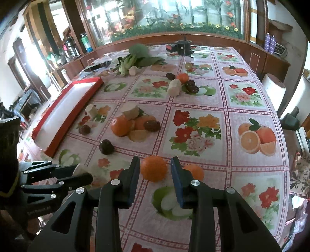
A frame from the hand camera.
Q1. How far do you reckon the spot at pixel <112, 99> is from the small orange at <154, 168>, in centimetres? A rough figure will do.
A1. 22 centimetres

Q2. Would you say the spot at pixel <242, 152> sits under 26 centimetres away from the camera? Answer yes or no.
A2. yes

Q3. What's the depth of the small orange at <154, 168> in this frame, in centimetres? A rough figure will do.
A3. 15 centimetres

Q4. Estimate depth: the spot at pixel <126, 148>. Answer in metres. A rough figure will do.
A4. 0.20 metres

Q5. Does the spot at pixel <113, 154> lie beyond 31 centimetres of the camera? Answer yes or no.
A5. no

